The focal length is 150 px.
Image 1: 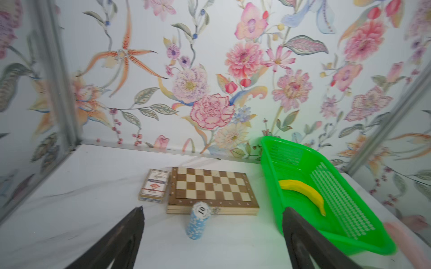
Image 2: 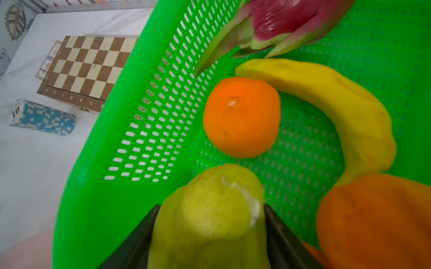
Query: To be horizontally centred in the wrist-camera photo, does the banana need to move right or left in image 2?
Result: Left
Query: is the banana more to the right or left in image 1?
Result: Right
